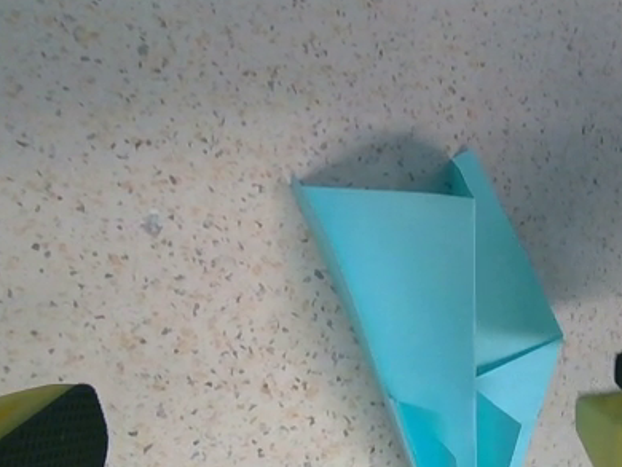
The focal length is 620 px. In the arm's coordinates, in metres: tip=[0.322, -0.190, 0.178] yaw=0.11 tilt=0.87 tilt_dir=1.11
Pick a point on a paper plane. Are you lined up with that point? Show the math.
Paper plane: pixel (431, 321)
Where the gripper would land if it went straight down: (159, 368)
Error right in the image ≈ 0.099 m
Error up in the image ≈ 0.019 m
Image right, in the arm's axes = (cos(yaw), sin(yaw)) = (cos(0.11), sin(0.11)) = (0.994, 0.110)
Image up, in the arm's axes = (-sin(yaw), cos(yaw)) = (-0.110, 0.994)
Move = error right × image right + error up × image up = 0.099 × (0.994, 0.110) + 0.019 × (-0.110, 0.994) = (0.096, 0.030) m
Goal = tip + move = (0.322, -0.190) + (0.096, 0.030) = (0.418, -0.160) m
Distance to move = √(0.096² + 0.030²) = 0.101 m
Lined up (within 0.02 m)? 0.101 ≥ 0.02, so no
